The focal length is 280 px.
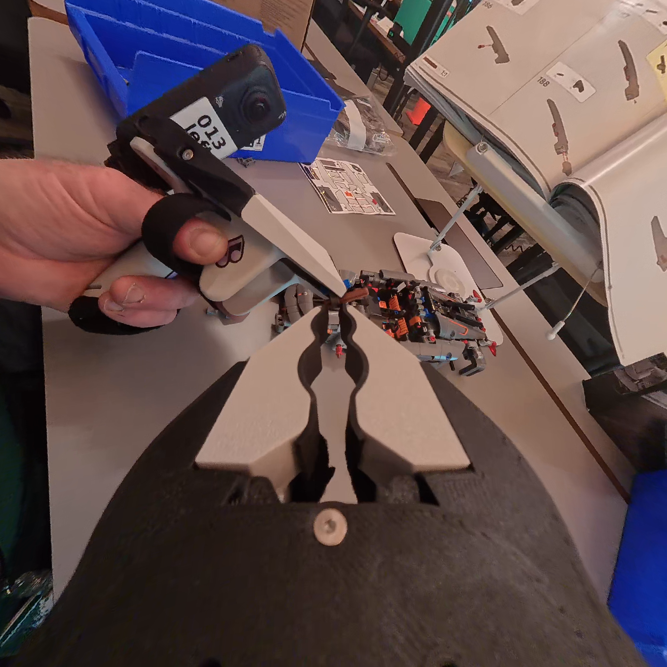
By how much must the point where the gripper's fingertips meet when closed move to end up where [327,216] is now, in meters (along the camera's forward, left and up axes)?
(0.288, 0.010, 0.169)

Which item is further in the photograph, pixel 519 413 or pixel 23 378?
pixel 519 413

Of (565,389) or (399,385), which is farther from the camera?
(565,389)

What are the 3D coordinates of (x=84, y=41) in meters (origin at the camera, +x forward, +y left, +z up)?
(0.327, 0.291, 0.342)

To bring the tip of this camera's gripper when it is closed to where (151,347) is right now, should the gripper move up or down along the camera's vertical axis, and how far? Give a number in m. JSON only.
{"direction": "down", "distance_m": 0.026}

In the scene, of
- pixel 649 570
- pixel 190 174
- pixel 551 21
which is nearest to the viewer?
pixel 190 174

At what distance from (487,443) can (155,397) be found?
0.23 meters

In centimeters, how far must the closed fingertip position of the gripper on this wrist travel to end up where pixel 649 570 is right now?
44.9

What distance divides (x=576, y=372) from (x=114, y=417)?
2.291ft

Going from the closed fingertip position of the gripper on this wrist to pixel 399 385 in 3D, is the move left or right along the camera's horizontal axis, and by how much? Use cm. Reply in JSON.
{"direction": "right", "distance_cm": 1.9}

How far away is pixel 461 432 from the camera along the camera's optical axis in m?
0.07

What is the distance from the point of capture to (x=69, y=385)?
0.20 meters

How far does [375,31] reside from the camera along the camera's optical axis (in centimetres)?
204.4

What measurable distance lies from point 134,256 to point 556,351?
26.23 inches

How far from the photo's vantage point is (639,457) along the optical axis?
1.435 feet

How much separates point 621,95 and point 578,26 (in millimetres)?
93

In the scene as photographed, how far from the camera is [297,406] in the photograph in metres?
0.08

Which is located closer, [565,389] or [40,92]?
[40,92]

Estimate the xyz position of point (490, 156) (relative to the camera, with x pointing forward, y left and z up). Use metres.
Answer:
(0.328, -0.184, 0.208)

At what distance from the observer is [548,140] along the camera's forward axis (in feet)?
1.01

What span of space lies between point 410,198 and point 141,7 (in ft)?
1.66

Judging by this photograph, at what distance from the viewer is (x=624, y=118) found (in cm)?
29.8

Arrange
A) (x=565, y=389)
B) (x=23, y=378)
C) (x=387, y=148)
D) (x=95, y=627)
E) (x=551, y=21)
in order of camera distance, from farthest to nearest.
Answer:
1. (x=387, y=148)
2. (x=565, y=389)
3. (x=551, y=21)
4. (x=23, y=378)
5. (x=95, y=627)

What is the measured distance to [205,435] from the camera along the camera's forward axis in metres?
0.07

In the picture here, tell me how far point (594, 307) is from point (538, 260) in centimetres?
28.4

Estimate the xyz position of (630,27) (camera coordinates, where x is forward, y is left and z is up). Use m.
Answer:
(0.294, -0.312, 0.321)

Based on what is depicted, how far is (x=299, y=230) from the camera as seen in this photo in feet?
0.48
